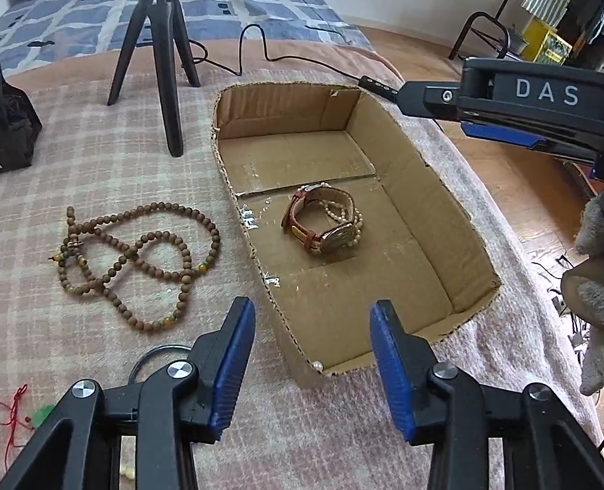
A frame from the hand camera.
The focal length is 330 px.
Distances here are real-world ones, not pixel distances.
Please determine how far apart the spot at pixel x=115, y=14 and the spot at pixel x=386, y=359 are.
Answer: Straight-line distance, the spot at pixel x=115, y=14 to the spot at pixel x=386, y=359: 78.9 cm.
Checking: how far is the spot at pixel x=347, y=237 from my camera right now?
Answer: The camera is separated from the spot at pixel x=347, y=237 by 27.5 cm.
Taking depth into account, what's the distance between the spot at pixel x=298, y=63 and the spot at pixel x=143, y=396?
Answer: Measured in 3D, the distance from the spot at pixel x=298, y=63 to the spot at pixel x=143, y=396 is 50.3 cm.
